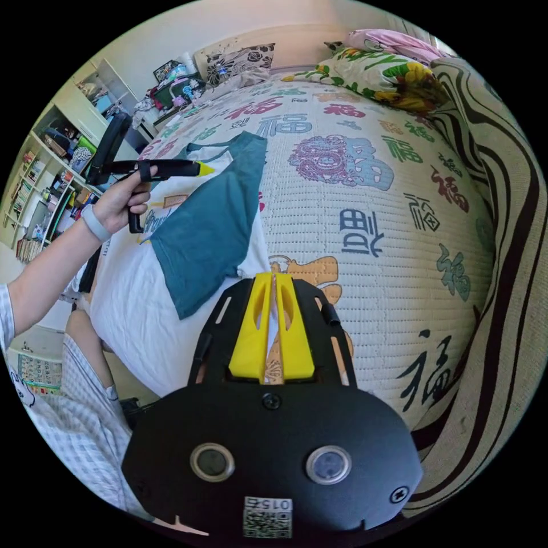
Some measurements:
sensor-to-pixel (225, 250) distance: 7.6 in
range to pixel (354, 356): 5.4 in
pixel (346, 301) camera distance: 6.0 in
